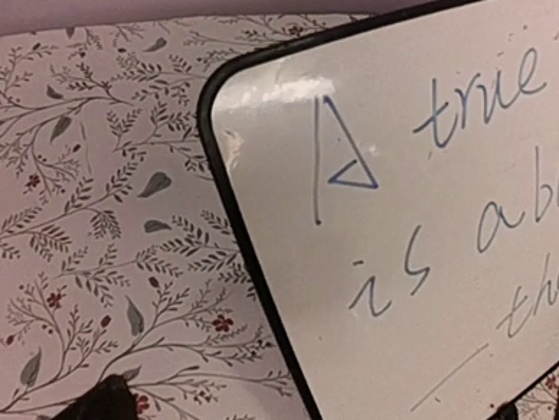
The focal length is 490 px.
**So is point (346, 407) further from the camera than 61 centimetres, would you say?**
No.

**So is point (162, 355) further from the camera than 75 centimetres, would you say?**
No.

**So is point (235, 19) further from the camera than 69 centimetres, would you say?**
No.

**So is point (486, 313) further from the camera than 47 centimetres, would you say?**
No.

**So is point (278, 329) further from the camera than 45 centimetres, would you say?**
No.

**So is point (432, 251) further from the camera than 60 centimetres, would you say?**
No.

